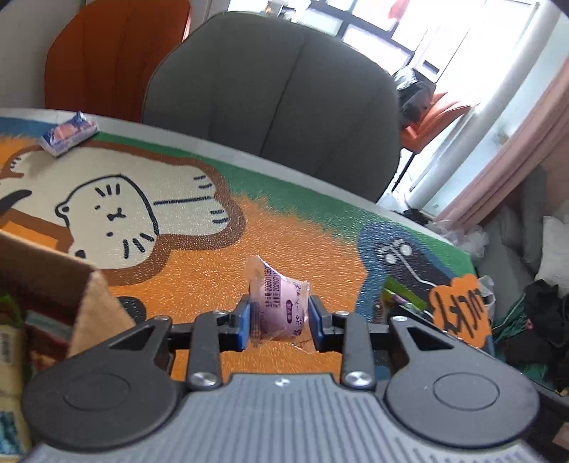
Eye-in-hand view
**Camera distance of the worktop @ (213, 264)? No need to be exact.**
22 centimeters.

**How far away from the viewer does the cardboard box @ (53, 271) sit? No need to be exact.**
9 centimeters.

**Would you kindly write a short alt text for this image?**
A black gripper holding a small wrapped item above a colourful cartoon-patterned table.

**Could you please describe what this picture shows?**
A black gripper holds a small clear-and-pink wrapped item over a table with a colourful cartoon-patterned cover, with an open brown box at the left and chairs behind the table.

